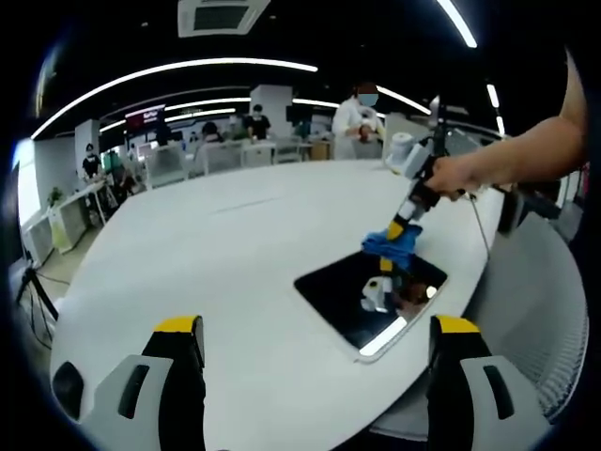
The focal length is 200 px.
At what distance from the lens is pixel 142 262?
1.029 feet

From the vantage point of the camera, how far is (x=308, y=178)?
0.906 m

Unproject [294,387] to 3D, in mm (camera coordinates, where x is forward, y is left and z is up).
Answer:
(154, 16, -160)

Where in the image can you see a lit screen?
(142, 115)

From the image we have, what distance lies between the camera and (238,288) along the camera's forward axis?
0.924ft

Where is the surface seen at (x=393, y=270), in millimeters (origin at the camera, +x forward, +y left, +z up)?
(317, -144, -71)

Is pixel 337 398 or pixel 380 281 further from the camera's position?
pixel 380 281

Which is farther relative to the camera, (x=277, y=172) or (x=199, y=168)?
(x=199, y=168)

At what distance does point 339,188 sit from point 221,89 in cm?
489.4

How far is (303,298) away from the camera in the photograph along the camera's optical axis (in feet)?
0.875

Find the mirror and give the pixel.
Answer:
(360, 296)

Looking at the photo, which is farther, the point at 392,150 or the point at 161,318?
the point at 392,150

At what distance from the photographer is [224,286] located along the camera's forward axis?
28.4 cm

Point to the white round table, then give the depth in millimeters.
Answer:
(216, 254), 361 millimeters

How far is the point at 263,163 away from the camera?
287.1cm

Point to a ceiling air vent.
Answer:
(222, 14)

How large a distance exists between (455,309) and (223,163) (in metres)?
2.193

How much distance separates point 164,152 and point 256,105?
277.0cm

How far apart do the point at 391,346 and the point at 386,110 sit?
5609 mm

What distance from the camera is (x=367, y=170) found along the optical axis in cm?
116.2

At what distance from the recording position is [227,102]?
3.912 metres
